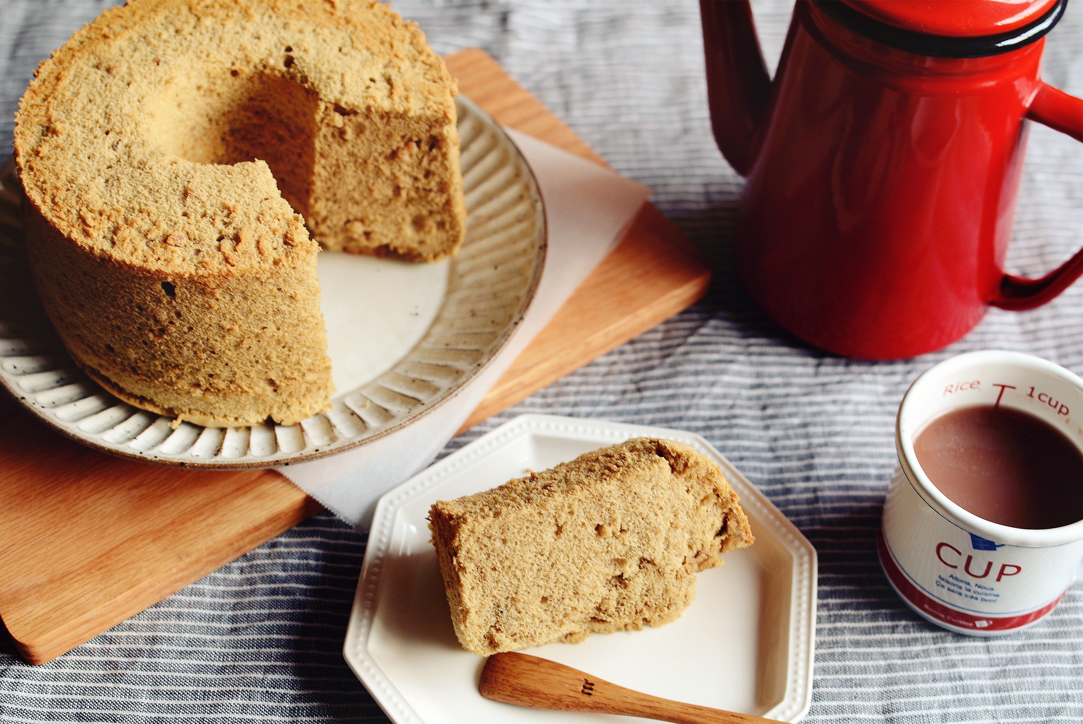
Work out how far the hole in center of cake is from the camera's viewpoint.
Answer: Approximately 53.2 centimetres.
